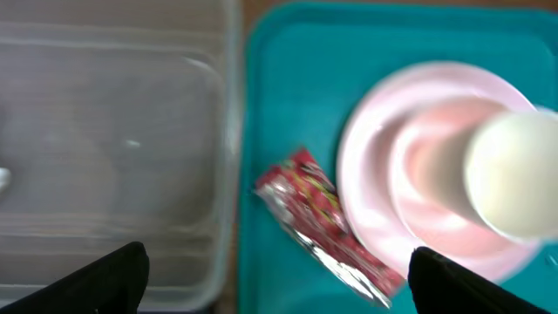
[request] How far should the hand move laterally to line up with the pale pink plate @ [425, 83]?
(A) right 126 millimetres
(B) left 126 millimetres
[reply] A
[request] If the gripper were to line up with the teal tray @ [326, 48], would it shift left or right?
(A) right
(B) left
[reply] A
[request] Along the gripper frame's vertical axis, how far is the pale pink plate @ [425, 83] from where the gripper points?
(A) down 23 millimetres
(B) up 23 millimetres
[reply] B
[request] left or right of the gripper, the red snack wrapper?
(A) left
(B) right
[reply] B
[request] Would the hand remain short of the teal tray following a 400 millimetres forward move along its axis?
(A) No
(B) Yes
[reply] A
